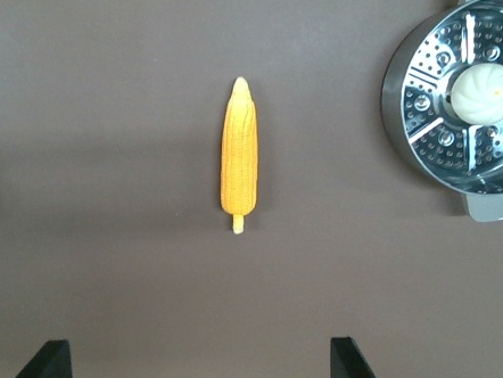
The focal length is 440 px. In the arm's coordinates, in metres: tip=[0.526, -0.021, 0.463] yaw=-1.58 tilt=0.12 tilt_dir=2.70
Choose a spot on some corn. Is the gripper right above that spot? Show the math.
Corn: at (239, 159)
Spot straight below the gripper: (236, 159)
Gap right in the image ~ 0.004 m
Gap up in the image ~ -0.001 m
Image right, in the arm's axes = (cos(yaw), sin(yaw)) = (cos(-1.58), sin(-1.58)) = (-0.009, -1.000)
Image up, in the arm's axes = (-sin(yaw), cos(yaw)) = (1.000, -0.009)
Move = gap right * image right + gap up * image up = 0.004 * (-0.009, -1.000) + (-0.001) * (1.000, -0.009) = (-0.001, -0.004) m
Goal = tip + move = (0.526, -0.021) + (-0.001, -0.004) = (0.525, -0.025) m
Distance to move = sqrt((-0.001)**2 + (-0.004)**2) = 0.004 m
Lined up (within 0.02 m)? 0.004 < 0.02, so yes
